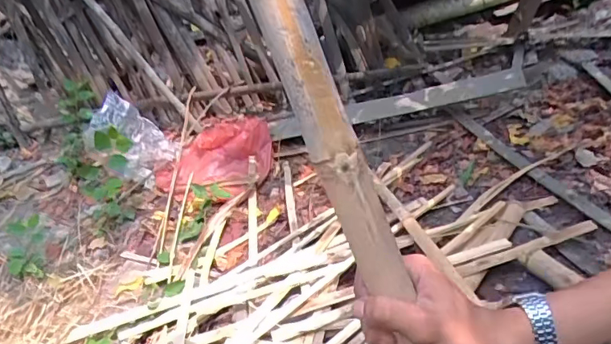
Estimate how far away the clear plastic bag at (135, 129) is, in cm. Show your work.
Opposite edges: (103, 101), (175, 158)
Actual size ≈ 29.3 cm
Size in the image = sqrt((175 - 103)^2 + (158 - 101)^2) = 92 px
Focal length ≈ 510 px
Depth = focal length * actual size / size in the image = 510 * 29.3 / 92 = 162.4 cm
